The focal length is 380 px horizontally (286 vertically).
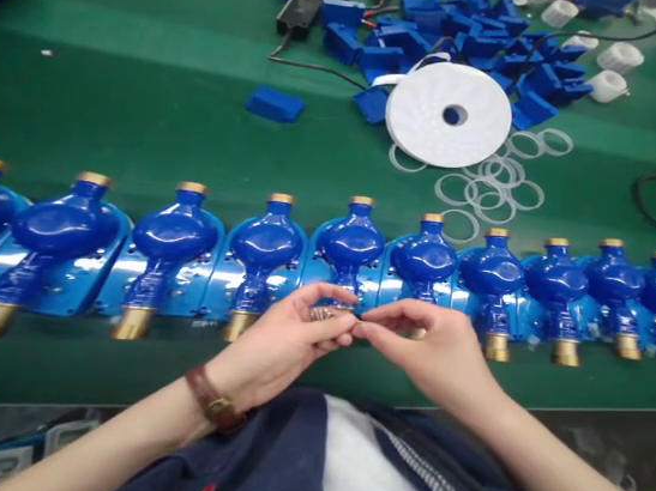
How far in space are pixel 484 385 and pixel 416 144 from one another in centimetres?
40.7

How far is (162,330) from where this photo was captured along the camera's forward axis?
0.526 meters

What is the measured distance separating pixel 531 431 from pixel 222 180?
45.4 centimetres

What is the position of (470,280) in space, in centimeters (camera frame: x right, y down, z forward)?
(17.4, 5.7, 46.4)

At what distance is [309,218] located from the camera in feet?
1.702

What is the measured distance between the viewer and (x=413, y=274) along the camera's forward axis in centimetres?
44.5

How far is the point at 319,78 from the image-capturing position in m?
0.560

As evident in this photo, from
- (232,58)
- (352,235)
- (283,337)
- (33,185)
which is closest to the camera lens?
(283,337)

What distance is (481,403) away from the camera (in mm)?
265

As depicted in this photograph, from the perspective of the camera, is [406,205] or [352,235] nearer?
[352,235]

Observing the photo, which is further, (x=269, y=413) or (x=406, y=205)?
(x=406, y=205)

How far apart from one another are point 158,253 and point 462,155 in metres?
0.434

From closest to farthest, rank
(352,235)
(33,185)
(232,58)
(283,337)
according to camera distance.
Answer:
(283,337), (352,235), (33,185), (232,58)

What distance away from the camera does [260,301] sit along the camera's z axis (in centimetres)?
39.5

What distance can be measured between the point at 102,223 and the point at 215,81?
310 millimetres

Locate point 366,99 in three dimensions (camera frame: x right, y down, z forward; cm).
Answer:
(5.8, -30.3, 55.3)

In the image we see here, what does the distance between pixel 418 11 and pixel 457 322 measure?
0.694 meters

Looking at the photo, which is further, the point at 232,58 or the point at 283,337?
the point at 232,58

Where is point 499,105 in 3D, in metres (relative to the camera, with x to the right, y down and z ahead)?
(0.262, -0.282, 0.519)

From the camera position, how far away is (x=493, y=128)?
1.746 ft

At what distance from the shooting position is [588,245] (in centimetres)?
62.9

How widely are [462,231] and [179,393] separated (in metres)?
0.432

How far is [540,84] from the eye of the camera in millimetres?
626
